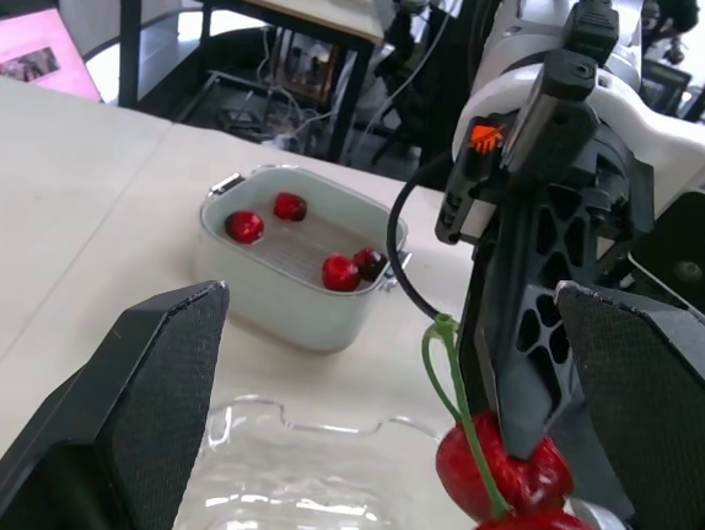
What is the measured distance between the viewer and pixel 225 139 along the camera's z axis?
24.33 inches

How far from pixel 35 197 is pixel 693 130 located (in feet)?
1.56

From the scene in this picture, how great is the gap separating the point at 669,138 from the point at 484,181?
5.2 cm

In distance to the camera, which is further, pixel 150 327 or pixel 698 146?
pixel 698 146

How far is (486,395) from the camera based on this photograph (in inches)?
4.22

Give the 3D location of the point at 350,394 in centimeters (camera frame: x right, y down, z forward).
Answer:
(-0.2, 9.5, 35.9)

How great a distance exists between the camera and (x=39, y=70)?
33.33 inches

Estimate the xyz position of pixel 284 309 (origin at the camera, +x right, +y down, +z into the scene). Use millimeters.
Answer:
(-49, 31, 345)

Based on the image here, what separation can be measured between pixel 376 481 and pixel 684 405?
0.28 m

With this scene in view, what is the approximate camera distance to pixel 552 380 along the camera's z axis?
0.352 feet

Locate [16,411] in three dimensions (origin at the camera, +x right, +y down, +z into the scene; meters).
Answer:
(-0.194, 0.084, 0.275)

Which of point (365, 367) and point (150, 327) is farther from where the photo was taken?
point (365, 367)

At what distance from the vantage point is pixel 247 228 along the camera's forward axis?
396 mm

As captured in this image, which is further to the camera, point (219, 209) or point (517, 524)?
point (219, 209)

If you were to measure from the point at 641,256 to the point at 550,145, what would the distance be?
0.233ft

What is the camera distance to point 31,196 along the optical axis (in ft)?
1.38

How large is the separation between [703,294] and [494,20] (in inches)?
5.54

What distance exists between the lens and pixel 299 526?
0.28 metres

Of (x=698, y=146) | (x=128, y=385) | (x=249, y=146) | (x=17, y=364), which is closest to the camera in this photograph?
(x=128, y=385)

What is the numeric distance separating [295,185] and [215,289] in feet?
1.23

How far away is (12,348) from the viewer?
0.997 ft

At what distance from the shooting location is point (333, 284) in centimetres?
38.0

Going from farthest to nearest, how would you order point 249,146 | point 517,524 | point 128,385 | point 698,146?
point 249,146 > point 698,146 > point 517,524 > point 128,385
